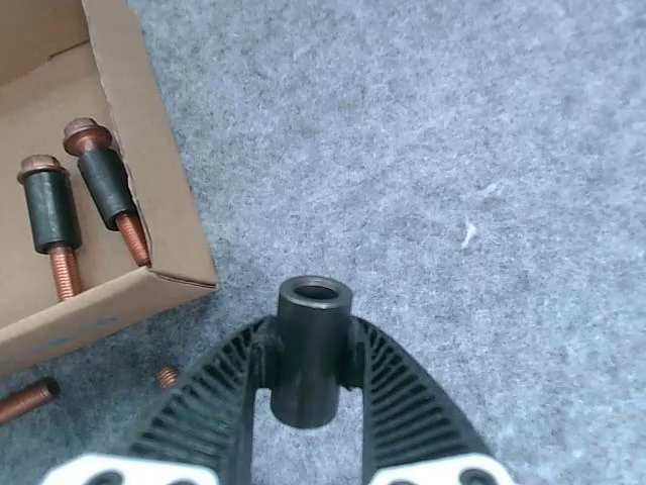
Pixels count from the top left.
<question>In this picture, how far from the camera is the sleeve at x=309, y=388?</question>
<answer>Roughly 11.5 cm.</answer>
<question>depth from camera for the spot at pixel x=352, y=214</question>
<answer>Roughly 19.3 cm.</answer>
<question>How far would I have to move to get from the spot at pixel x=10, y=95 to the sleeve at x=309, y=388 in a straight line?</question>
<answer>Roughly 23.5 cm.</answer>
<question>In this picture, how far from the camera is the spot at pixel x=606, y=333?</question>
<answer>Roughly 16.7 cm.</answer>
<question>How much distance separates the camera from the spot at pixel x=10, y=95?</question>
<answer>Roughly 23.9 cm.</answer>
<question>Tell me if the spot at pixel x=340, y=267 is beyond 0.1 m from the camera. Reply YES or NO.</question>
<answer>YES.</answer>
